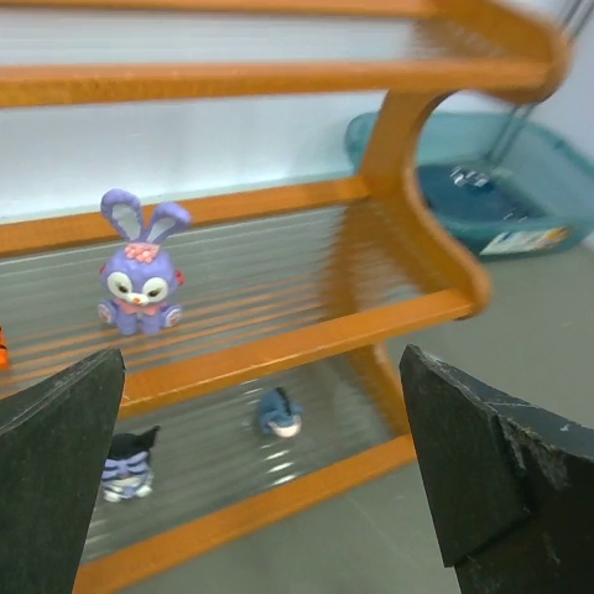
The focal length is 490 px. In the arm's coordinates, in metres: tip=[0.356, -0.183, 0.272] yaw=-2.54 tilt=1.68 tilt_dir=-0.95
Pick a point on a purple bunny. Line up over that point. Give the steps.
Purple bunny: at (141, 279)
Going straight down, the gripper lands at: (194, 590)
Gap right in the image ~ -0.049 m
Gap up in the image ~ 0.076 m
Image right, in the arm's axes = (cos(yaw), sin(yaw)) = (cos(-2.54), sin(-2.54)) = (-0.824, -0.566)
Image up, in the arm's axes = (-sin(yaw), cos(yaw)) = (0.566, -0.824)
Move = gap right * image right + gap up * image up = -0.049 * (-0.824, -0.566) + 0.076 * (0.566, -0.824) = (0.083, -0.035) m
New position = tip + move = (0.356, -0.183) + (0.083, -0.035) = (0.439, -0.218) m
Distance to move = sqrt(0.083**2 + (-0.035)**2) = 0.090 m
Lined up before moving (within 0.02 m)? 0.090 >= 0.02, so no
